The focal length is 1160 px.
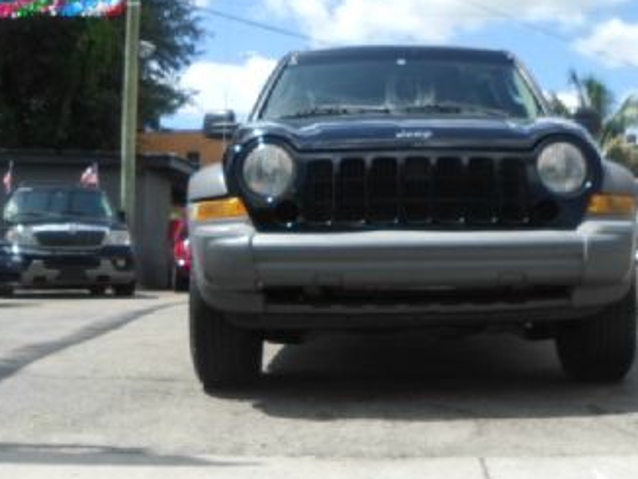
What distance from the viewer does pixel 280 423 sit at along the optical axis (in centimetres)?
496

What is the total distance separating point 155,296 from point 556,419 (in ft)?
46.6

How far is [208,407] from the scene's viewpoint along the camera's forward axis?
531 centimetres

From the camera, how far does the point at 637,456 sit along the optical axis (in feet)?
13.9

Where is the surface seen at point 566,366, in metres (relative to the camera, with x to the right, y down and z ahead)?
(1.22, 0.63, 5.69)

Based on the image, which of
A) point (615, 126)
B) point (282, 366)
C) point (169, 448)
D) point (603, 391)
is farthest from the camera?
point (615, 126)

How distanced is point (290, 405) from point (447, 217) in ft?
3.80

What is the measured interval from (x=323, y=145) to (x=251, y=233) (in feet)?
1.59

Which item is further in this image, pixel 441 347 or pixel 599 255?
pixel 441 347

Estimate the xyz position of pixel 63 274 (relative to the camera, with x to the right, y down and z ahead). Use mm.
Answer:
(-3503, 476, 16254)

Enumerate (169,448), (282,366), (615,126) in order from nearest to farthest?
(169,448), (282,366), (615,126)

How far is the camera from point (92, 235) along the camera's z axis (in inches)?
647

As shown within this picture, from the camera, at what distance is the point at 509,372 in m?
6.18

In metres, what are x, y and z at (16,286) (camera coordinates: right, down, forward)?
(-3.98, 0.61, 15.63)

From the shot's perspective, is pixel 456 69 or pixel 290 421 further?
pixel 456 69

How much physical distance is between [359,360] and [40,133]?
23.1 metres

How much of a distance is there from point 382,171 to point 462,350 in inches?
96.5

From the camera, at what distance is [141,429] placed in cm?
496

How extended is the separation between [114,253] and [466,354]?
1035cm

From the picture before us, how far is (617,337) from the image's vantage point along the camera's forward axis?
529 centimetres

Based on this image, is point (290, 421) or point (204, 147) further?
point (204, 147)

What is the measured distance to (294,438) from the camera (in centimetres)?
468

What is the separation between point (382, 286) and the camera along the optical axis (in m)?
4.76
